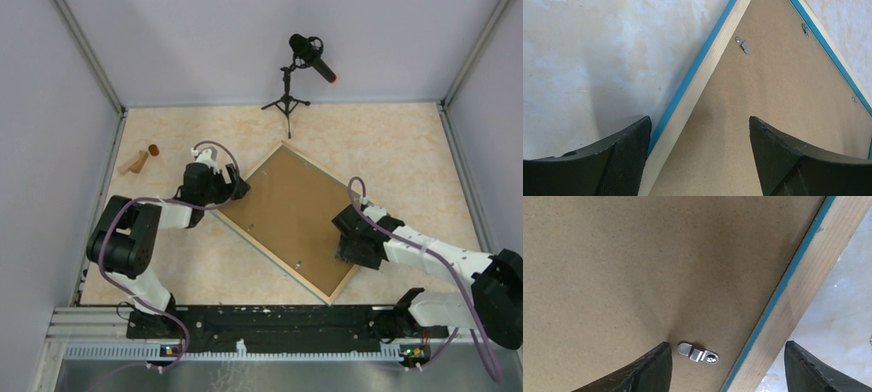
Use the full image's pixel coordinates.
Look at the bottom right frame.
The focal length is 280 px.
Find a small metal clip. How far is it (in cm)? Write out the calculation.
Pixel: (698, 353)
Opposite edges: (678, 347), (718, 361)
Size in pixels = √((718 - 678)² + (361 - 347)²) = 42 px
Actual size ≈ 2.4 cm
Depth = focal length · actual size / size in pixels = 280 · 2.4 / 42 = 16.0 cm
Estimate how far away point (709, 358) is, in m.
0.162
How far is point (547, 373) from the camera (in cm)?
17.2
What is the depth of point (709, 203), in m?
0.123
